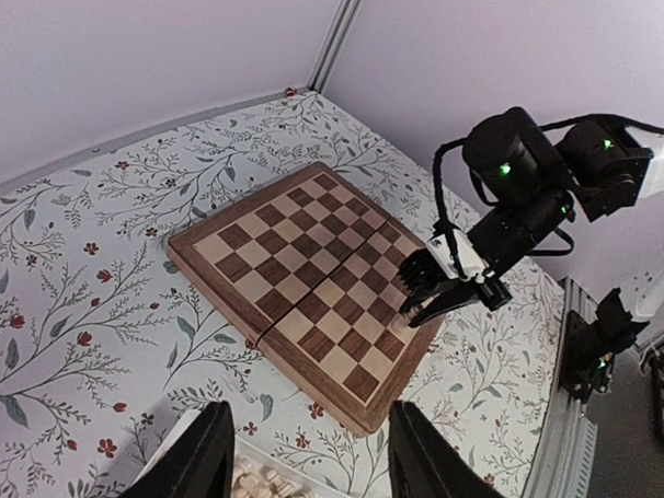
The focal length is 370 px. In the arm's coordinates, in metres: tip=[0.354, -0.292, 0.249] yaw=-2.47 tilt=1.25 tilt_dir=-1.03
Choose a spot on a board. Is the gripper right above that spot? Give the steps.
Board: at (297, 262)
Spot straight below the gripper: (212, 485)
Gap right in the picture ≈ 0.061 m
Gap up in the picture ≈ 0.242 m
Picture right, in the arm's axes = (cos(yaw), sin(yaw)) = (cos(-2.47), sin(-2.47)) = (-0.783, -0.622)
Picture up, in the arm's axes = (-sin(yaw), cos(yaw)) = (0.622, -0.783)
Move = gap right × picture right + gap up × picture up = 0.061 × (-0.783, -0.622) + 0.242 × (0.622, -0.783) = (0.103, -0.227) m
Target = tip + move = (0.354, -0.292) + (0.103, -0.227) = (0.457, -0.519) m
Length of the move = √(0.103² + (-0.227)²) = 0.249 m
Lined up (within 0.02 m)? 0.249 ≥ 0.02, so no
